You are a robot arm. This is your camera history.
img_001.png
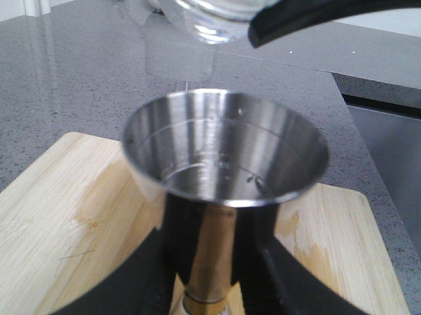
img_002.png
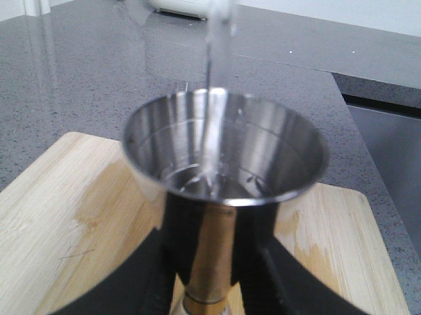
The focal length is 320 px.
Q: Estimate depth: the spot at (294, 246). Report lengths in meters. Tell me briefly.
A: The depth of the spot at (294, 246) is 0.228 metres.
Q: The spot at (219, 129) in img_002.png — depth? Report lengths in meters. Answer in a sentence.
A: The z-distance from the camera to the spot at (219, 129) in img_002.png is 0.096 metres.
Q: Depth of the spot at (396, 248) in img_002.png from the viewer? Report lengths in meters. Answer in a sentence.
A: The camera depth at the spot at (396, 248) in img_002.png is 0.265 metres.
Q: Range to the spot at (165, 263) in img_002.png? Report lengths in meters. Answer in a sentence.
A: Looking through the camera, the spot at (165, 263) in img_002.png is about 0.082 metres away.
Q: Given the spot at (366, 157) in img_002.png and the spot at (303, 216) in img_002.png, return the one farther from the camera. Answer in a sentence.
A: Of the spot at (366, 157) in img_002.png and the spot at (303, 216) in img_002.png, the more remote from the camera is the spot at (366, 157) in img_002.png.
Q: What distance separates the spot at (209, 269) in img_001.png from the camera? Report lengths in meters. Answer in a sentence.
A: Measured from the camera, the spot at (209, 269) in img_001.png is 0.078 metres away.
